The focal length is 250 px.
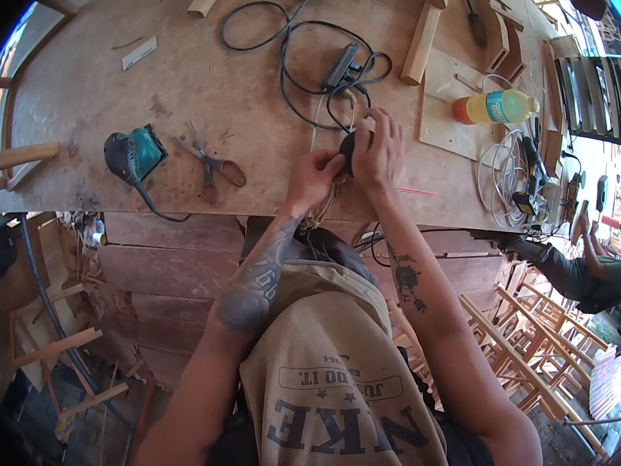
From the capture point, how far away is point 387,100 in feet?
1.600

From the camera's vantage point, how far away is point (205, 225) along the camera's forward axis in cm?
123.7

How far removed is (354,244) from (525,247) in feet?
2.977

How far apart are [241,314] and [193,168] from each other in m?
0.332

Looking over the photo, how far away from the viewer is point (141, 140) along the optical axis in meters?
0.373

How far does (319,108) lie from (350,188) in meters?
0.193

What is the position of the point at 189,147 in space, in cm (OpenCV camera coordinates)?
(-26.6, -18.1, 45.9)

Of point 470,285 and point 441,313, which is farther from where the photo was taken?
point 470,285

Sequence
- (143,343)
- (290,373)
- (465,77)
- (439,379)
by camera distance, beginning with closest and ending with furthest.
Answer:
(290,373), (439,379), (465,77), (143,343)

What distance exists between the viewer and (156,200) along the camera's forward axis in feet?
1.577

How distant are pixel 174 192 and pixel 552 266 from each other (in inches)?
74.68

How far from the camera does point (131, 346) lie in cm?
141.6

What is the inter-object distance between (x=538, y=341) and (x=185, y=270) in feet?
8.716

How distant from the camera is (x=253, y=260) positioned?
1.235 feet

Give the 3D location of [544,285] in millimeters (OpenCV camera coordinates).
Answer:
(2721, 642, 1816)

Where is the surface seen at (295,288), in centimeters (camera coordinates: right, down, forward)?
(-2.8, 10.4, 44.8)

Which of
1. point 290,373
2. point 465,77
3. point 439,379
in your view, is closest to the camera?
point 290,373

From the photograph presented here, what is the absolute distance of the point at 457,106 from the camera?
1.612 feet

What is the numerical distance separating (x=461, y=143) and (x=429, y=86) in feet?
0.581

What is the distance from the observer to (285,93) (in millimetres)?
449

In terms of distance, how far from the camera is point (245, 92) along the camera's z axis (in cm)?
44.6

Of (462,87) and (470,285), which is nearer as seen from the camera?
(462,87)

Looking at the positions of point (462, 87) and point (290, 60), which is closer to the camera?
point (290, 60)
